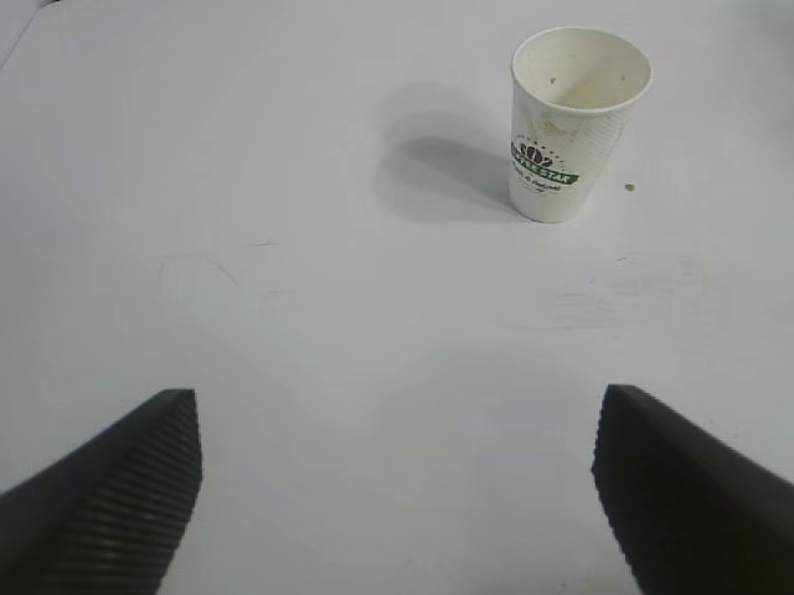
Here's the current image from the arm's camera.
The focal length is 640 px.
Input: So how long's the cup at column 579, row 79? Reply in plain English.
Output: The real-world length of the cup at column 579, row 79 comes to approximately 130 millimeters.
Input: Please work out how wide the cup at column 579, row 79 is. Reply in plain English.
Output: The true width of the cup at column 579, row 79 is 74 millimeters.
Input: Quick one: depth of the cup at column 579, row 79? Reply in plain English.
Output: The z-distance from the camera to the cup at column 579, row 79 is 437 millimeters.
